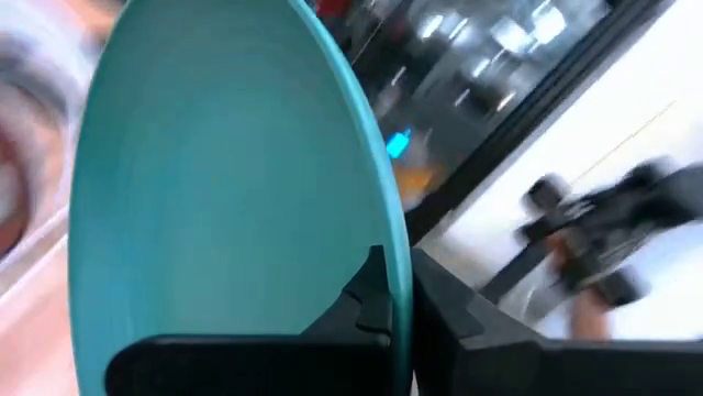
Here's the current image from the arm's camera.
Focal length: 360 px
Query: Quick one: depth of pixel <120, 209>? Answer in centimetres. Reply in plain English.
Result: Pixel <120, 209> appears at a camera distance of 20.4 cm.
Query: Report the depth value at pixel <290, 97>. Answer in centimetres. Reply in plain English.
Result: The distance from the camera to pixel <290, 97> is 13.2 cm.
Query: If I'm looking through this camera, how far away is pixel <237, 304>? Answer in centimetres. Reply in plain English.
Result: The camera sees pixel <237, 304> at a depth of 16.2 cm.
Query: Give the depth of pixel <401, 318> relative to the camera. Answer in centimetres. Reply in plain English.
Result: From where the picture was taken, pixel <401, 318> is about 7.4 cm away.
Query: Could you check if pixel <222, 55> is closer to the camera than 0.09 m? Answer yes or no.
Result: No
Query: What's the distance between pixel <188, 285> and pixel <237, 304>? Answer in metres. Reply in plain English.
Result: From pixel <188, 285> to pixel <237, 304> it is 0.037 m.
